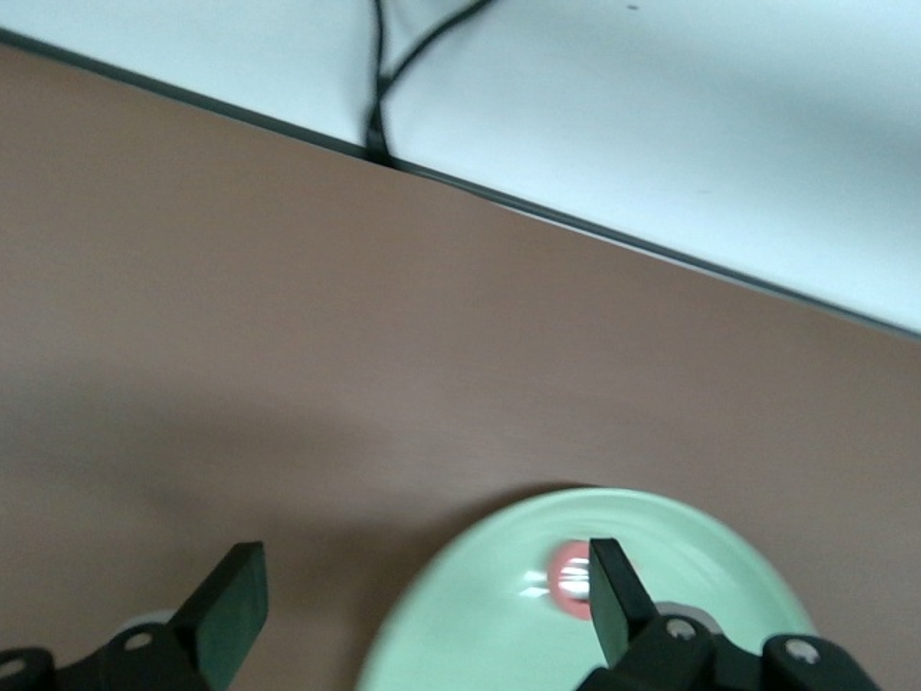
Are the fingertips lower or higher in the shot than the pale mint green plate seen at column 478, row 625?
Higher.
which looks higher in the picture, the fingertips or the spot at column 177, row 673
The fingertips.
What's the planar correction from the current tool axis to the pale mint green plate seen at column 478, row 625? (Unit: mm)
17 mm to the right; 61 mm down.
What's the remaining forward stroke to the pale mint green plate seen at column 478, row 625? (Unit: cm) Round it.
6 cm.
